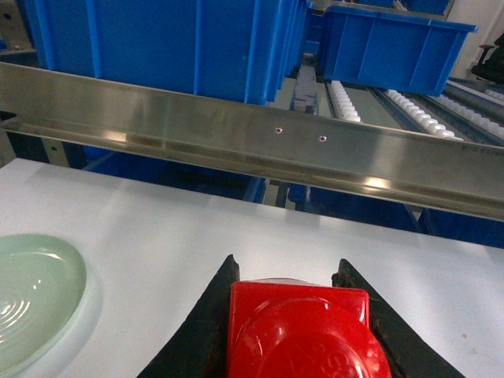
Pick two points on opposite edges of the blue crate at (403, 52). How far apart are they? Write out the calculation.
True size ~ 33.9 cm
Opposite edges: (322, 40), (455, 61)
Apparent size = sqrt((455 - 322)**2 + (61 - 40)**2) = 135 px
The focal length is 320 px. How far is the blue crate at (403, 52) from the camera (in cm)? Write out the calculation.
Depth = focal length * true size / apparent size = 320 * 33.9 / 135 = 80.4 cm
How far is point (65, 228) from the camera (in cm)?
43.6
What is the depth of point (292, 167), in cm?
43.5
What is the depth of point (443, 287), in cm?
43.6
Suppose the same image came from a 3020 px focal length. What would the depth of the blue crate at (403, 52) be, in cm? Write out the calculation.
Depth = focal length * true size / apparent size = 3020 * 33.9 / 135 = 758.4 cm
